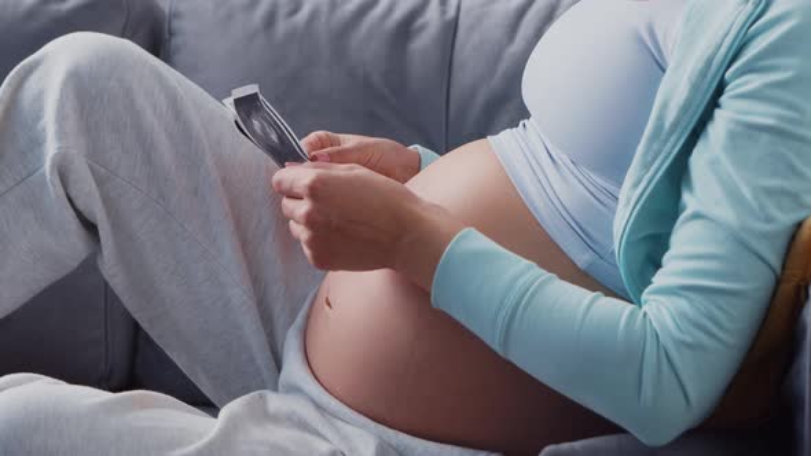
Looking at this photo, is the ultrasound photo @ x=264, y=127 or pixel x=428, y=80 farther from where the picture was taken?
Pixel x=428, y=80.
Looking at this photo, is pixel x=729, y=124 or pixel x=30, y=225 farther from where the picture was taken?
Pixel x=30, y=225.
Pixel x=638, y=96 from the ultrasound photo @ x=264, y=127, distance? (in meters)
0.29 m.
